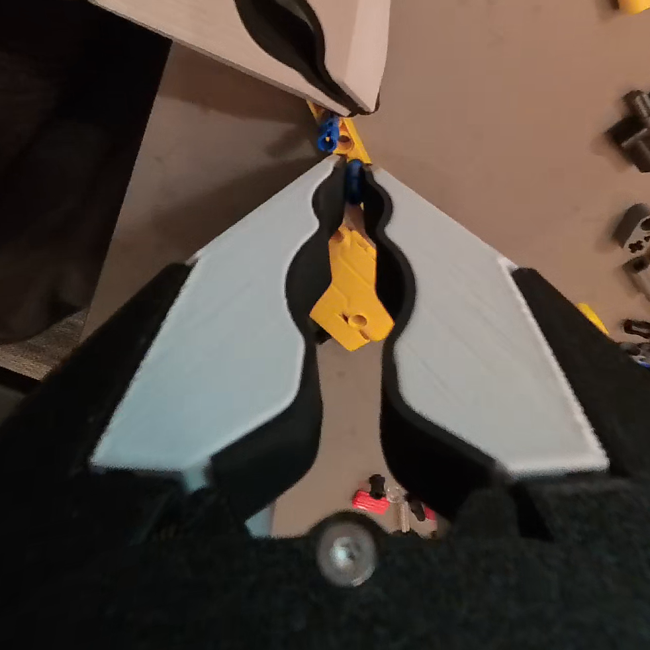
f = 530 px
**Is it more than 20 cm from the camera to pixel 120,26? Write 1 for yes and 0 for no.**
0

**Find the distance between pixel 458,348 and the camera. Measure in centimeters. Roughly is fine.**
about 8 cm

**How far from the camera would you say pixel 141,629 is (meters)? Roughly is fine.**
about 0.05 m

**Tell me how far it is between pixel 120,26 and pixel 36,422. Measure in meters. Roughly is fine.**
about 0.14 m

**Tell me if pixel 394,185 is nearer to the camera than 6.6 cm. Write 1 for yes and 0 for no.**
0

